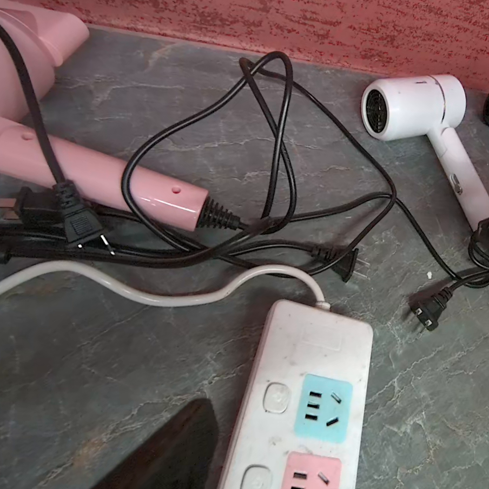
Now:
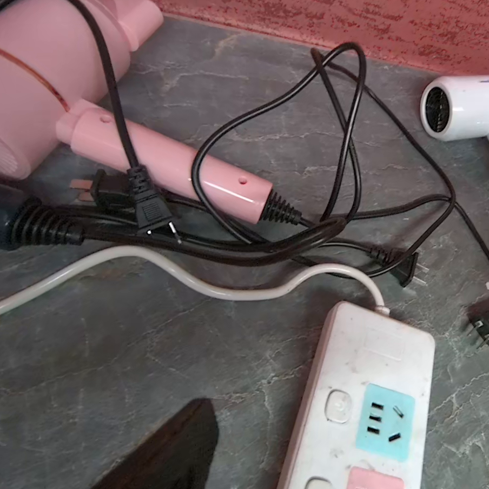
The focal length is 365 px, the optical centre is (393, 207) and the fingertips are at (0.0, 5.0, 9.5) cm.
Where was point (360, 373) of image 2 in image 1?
[298, 365]
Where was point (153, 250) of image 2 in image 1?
[86, 263]
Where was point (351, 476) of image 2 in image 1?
[289, 460]
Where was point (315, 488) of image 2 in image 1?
[253, 475]
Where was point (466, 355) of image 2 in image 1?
[407, 341]
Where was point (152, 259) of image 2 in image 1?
[85, 272]
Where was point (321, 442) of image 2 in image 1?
[259, 432]
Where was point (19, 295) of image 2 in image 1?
out of view
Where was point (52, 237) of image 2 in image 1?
out of view
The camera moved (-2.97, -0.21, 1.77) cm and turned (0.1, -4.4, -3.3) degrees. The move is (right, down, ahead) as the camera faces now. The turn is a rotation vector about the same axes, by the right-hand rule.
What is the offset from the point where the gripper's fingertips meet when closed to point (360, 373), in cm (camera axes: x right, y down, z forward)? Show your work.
Same point in image 1: (298, 365)
Lens distortion: small
Corrected for the turn = (298, 365) rotated by (-0.1, 4.4, 3.3) degrees = (319, 358)
Disparity in x = 319 - 360 = -41 px
Pixels from centre = 319 - 393 = -74 px
Depth = (focal length × move right - pixels from centre × move ahead) / disparity = (365 × (-2.97) - (-74) × 1.77) / (-41) = (-1084.05 - (-130.98)) / (-41) = -953.07 / (-41) = 23.2 cm
Right of the camera ≈ -2.1 cm
Down from the camera ≈ 9.8 cm
From the fingertips = (right, down, depth) - fingertips = (-2.1, 9.8, 23.2) - (0.0, 5.0, 9.5) = (-2.1, 4.8, 13.7) cm
Between the fingers? no
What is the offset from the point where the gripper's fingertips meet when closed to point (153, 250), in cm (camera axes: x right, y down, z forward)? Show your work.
Same point in image 1: (86, 263)
Lens distortion: small
Corrected for the turn = (86, 263) rotated by (-0.1, 4.4, 3.3) degrees = (128, 244)
Disparity in x = 128 - 153 = -25 px
Pixels from centre = 128 - 393 = -265 px
Depth = (focal length × move right - pixels from centre × move ahead) / disparity = (365 × (-2.97) - (-265) × 1.77) / (-25) = (-1084.05 - (-469.05)) / (-25) = -615 / (-25) = 24.6 cm
Right of the camera ≈ -16.1 cm
Down from the camera ≈ 2.7 cm
From the fingertips = (right, down, depth) - fingertips = (-16.1, 2.7, 24.6) - (0.0, 5.0, 9.5) = (-16.1, -2.3, 15.1) cm
Between the fingers? no
